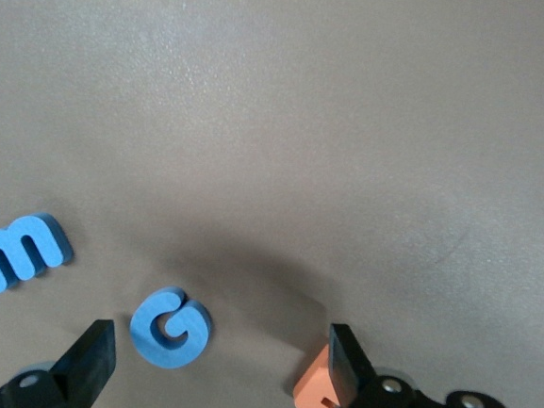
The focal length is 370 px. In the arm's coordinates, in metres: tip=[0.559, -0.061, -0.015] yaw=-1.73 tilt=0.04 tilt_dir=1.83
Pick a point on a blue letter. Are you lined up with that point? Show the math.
Blue letter: pixel (189, 322)
Spot straight below the gripper: (222, 340)
Offset right in the image ≈ -0.012 m
Offset up in the image ≈ 0.015 m
Image right, in the arm's axes = (cos(yaw), sin(yaw)) = (cos(-1.73), sin(-1.73)) = (-0.159, -0.987)
Image up, in the arm's axes = (-sin(yaw), cos(yaw)) = (0.987, -0.159)
Move = offset right * image right + offset up * image up = -0.012 * (-0.159, -0.987) + 0.015 * (0.987, -0.159) = (0.017, 0.009) m
Target = tip + move = (0.559, -0.061) + (0.017, 0.009) = (0.576, -0.052) m
Length of the move = sqrt(0.017^2 + 0.009^2) = 0.019 m
Lined up (within 0.02 m)? 0.019 < 0.02, so yes
